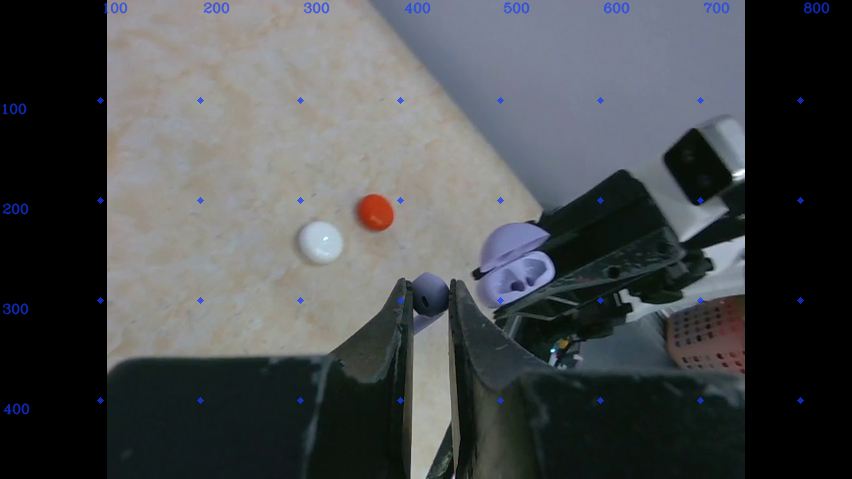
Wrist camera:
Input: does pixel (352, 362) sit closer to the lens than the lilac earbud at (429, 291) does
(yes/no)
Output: yes
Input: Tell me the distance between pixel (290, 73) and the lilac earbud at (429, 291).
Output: Roughly 49.1 cm.
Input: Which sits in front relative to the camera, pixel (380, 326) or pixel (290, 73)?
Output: Pixel (380, 326), I think.
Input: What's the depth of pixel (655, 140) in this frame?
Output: 68.6 cm or so.
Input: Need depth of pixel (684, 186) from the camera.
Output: That's 24.9 cm.
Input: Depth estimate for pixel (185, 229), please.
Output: It's 36.4 cm away.
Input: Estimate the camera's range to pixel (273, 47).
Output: Roughly 52.2 cm from the viewpoint.
